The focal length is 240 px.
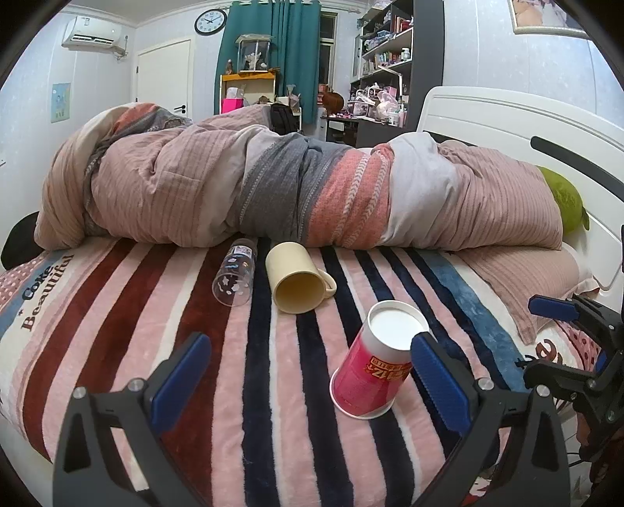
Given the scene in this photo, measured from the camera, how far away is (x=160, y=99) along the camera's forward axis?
2.077m

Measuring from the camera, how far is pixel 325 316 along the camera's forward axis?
353 mm

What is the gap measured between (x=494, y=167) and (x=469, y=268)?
257mm

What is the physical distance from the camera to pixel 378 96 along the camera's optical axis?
1.397 m

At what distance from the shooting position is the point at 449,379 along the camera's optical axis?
0.232 ft

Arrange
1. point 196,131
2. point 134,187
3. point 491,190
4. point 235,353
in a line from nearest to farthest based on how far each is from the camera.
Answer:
point 235,353 < point 134,187 < point 196,131 < point 491,190

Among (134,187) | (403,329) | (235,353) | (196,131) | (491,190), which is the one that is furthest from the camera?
(491,190)

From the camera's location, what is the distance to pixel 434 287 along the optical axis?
0.423 m

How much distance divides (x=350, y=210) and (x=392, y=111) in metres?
1.384

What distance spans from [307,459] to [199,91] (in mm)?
3316

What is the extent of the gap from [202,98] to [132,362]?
3115mm

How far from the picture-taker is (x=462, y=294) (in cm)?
40.3

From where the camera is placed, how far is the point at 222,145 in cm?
36.6

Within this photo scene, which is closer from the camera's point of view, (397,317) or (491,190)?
(397,317)

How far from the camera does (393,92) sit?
5.206ft

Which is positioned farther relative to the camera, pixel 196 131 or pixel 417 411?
pixel 196 131

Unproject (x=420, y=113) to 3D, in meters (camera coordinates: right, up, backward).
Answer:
(0.722, 0.991, -1.234)

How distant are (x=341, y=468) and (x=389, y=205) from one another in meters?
0.427

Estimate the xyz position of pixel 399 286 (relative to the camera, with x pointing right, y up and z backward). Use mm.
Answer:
(164, -43, -423)

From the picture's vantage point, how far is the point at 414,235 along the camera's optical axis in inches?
18.19

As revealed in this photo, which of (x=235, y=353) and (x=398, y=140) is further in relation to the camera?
(x=398, y=140)

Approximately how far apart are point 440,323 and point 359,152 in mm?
374

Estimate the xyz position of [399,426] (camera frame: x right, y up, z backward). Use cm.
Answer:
(9.9, -18.3, -20.8)
